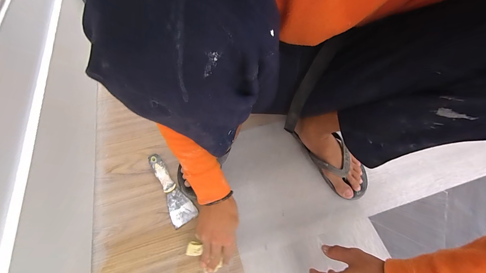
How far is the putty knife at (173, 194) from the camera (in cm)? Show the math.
Edges: (156, 154), (183, 225)
Physical span across the line of sight ≈ 18.2 cm
Span in pixels = √((183 − 156)² + (225 − 154)²) = 76 px
Focal length ≈ 210 px
Depth = focal length × physical span / span in pixels = 210 × 18.2 / 76 = 50.3 cm
